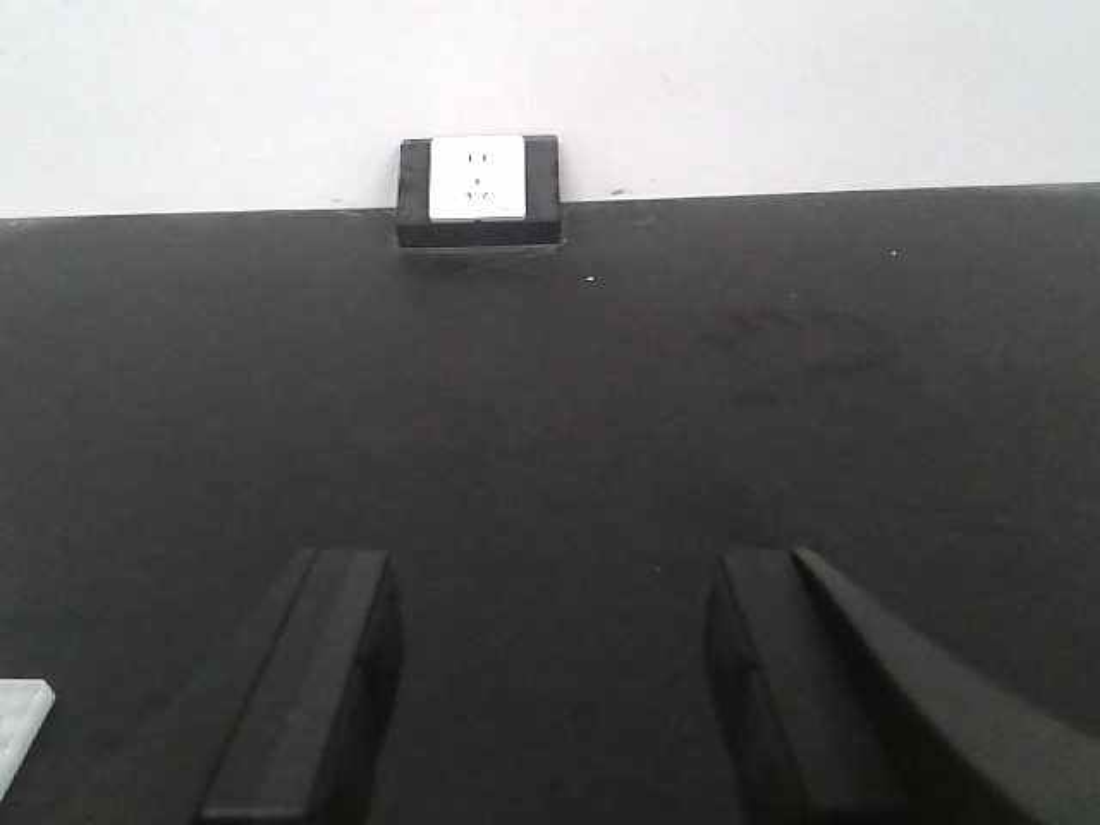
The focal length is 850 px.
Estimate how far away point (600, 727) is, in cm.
37.9
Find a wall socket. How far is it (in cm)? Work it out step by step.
Pixel: (475, 172)
Endpoints: (430, 178), (525, 178)
Size in the image = 525 - 430 = 95 px
Real size ≈ 8.4 cm
Depth = focal length · real size / size in the image = 850 · 8.4 / 95 = 75.2 cm
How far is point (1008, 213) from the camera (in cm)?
76.4
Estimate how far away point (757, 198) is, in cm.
80.9
